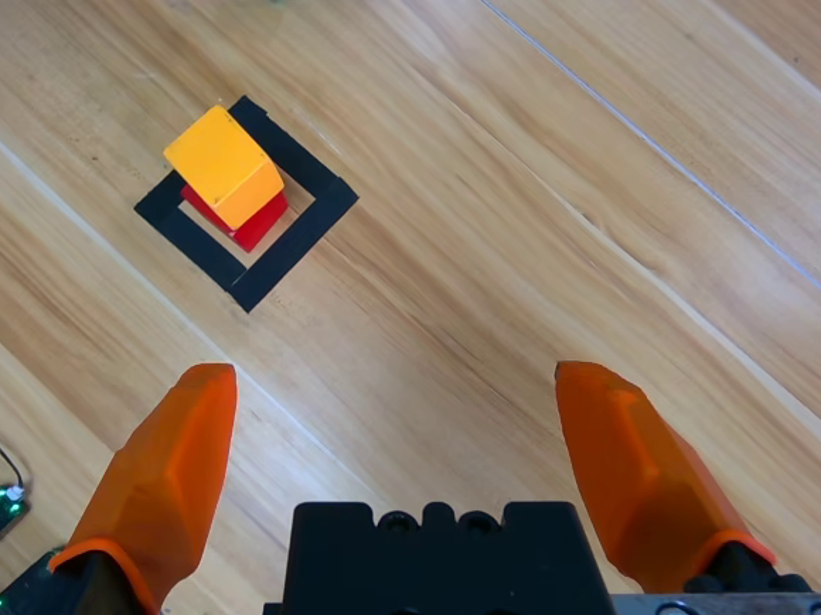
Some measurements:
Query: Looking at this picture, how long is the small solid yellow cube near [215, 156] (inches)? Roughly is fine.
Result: 2
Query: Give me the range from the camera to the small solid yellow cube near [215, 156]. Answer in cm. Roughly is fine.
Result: 27
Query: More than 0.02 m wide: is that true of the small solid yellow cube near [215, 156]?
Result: yes
